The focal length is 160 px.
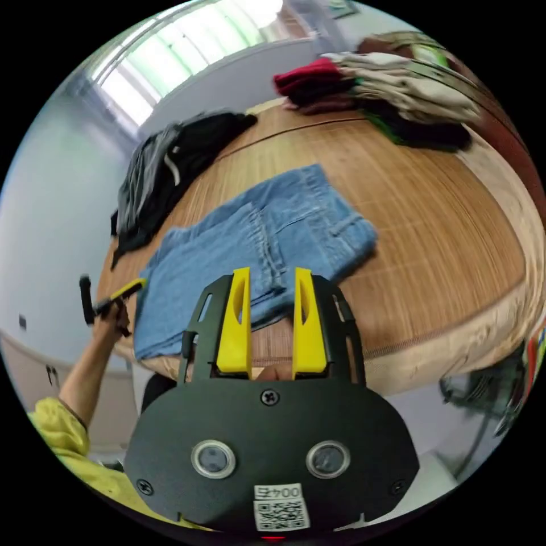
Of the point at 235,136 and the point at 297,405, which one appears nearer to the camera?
the point at 297,405

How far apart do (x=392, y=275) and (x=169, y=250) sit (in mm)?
468

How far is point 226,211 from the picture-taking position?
308 millimetres

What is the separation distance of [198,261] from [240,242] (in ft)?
0.327

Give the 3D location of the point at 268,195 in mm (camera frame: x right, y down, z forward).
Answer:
(-12, -150, 270)

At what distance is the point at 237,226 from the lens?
28.5cm

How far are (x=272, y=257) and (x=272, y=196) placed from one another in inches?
4.83

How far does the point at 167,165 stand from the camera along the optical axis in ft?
1.461

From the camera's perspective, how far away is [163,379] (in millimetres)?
294

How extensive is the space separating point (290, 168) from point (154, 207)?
1.743 ft

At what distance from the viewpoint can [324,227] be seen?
8.14 inches

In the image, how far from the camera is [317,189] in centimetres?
23.7

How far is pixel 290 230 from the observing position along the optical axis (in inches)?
9.15

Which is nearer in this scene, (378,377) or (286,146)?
(378,377)

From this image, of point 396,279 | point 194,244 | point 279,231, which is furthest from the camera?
point 194,244

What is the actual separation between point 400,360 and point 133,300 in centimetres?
67.0

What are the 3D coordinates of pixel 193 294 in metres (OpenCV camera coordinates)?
(-0.148, 0.032, 0.268)

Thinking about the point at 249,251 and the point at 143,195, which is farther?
the point at 143,195

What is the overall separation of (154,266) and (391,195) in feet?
1.878

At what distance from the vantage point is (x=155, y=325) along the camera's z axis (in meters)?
0.285

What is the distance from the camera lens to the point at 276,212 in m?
0.256

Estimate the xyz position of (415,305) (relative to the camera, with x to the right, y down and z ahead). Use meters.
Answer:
(0.176, 0.034, 0.150)

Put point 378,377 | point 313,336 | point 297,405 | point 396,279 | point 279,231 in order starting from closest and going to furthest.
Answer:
1. point 297,405
2. point 313,336
3. point 378,377
4. point 396,279
5. point 279,231
